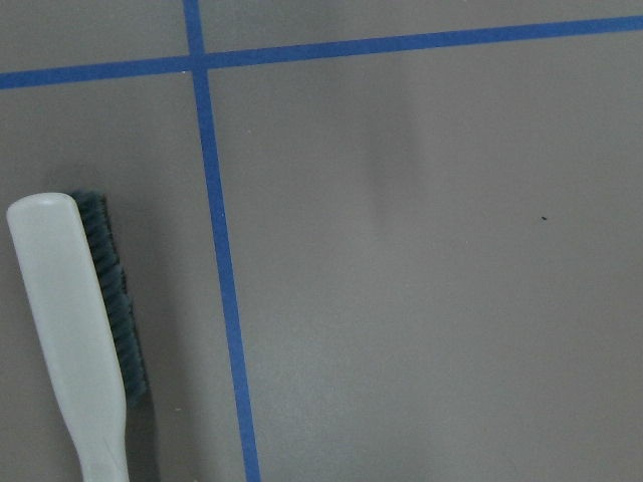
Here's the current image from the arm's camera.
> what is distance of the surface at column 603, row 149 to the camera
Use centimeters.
33.8
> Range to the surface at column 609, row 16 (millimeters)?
332
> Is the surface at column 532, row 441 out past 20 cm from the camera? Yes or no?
yes
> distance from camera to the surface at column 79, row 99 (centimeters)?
30.4
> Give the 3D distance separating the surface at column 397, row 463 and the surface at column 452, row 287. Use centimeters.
13.6
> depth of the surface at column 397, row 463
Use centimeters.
34.3
